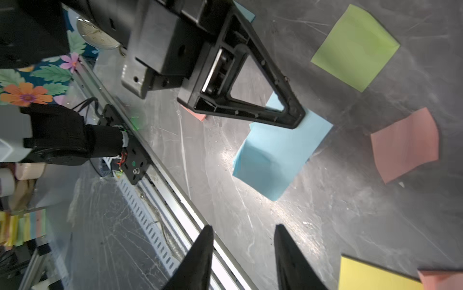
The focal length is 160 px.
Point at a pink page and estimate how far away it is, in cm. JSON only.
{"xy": [405, 143], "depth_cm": 17.8}
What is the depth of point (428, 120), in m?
0.170
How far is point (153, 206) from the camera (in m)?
0.337
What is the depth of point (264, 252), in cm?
24.0
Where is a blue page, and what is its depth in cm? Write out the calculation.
Pixel: (275, 151)
Edge pixels: (249, 126), (303, 165)
Apparent span = sqrt((303 - 249)^2 + (165 - 126)^2) = 67 px
True span ≈ 5.2 cm
Distance = focal length * true span / apparent span = 160 * 5.2 / 67 = 12.4 cm
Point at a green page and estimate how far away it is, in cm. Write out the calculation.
Pixel: (357, 48)
Edge pixels: (331, 30), (382, 68)
Apparent span = sqrt((382 - 331)^2 + (68 - 30)^2) = 64 px
True span ≈ 7.4 cm
Distance = focal length * true span / apparent span = 160 * 7.4 / 64 = 18.5 cm
